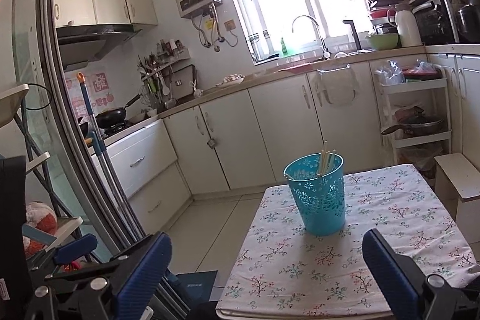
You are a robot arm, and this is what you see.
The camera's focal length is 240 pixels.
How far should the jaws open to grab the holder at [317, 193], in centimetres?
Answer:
Something like 11 centimetres.
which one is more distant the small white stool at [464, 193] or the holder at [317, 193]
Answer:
Looks like the small white stool.
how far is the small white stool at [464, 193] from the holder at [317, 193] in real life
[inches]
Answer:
About 26 inches apart.
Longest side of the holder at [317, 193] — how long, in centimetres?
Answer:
I'd put the holder at [317, 193] at 19 centimetres.
